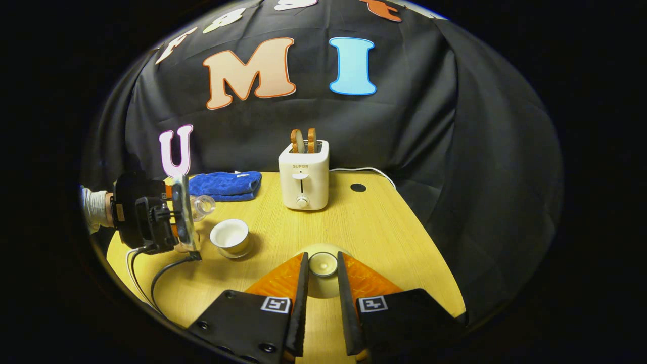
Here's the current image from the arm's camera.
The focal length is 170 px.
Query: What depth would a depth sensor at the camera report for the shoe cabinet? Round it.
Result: Shoe cabinet not visible.
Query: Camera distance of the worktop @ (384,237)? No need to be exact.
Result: 338 millimeters.
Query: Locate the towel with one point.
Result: (225,185)
